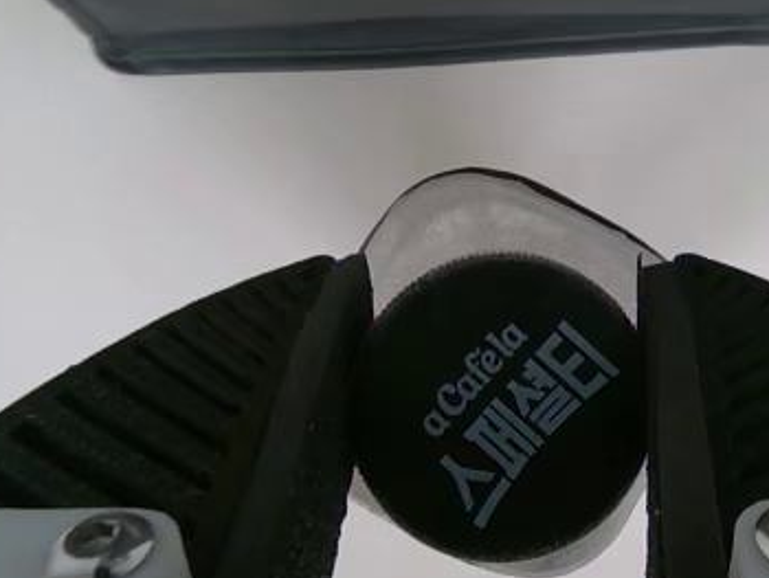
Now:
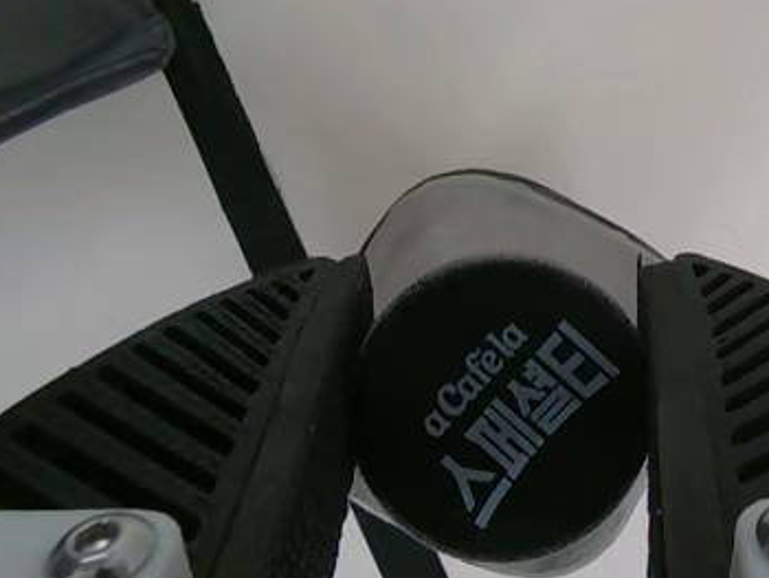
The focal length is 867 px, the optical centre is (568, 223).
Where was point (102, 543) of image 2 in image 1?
on the gripper
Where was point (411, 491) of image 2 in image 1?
on the gripper
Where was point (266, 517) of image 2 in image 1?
on the gripper
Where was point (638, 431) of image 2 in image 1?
on the gripper
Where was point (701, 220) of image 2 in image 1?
out of view
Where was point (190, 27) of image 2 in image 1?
out of view
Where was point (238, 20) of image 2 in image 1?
out of view
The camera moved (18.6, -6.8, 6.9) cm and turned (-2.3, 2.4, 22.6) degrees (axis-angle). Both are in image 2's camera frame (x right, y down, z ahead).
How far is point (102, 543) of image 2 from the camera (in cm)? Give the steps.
In image 1: it moves with the camera, so can't triangulate
Depth by eye ≈ 6.4 cm
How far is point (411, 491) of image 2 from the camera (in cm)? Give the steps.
In image 1: it moves with the camera, so can't triangulate
Depth by eye ≈ 10.4 cm
